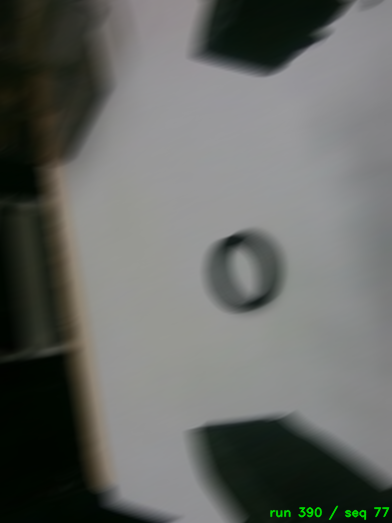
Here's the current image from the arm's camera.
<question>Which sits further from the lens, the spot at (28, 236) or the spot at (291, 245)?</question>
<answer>The spot at (28, 236).</answer>
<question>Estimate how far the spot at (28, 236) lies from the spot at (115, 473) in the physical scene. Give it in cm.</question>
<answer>134.6 centimetres.</answer>
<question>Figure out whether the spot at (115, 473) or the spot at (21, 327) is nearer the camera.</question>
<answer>The spot at (115, 473).</answer>
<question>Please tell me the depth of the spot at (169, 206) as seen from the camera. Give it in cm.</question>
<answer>29.2 centimetres.</answer>
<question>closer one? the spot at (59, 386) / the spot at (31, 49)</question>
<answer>The spot at (31, 49).</answer>
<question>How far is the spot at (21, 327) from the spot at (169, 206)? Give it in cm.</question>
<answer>154.9 centimetres.</answer>
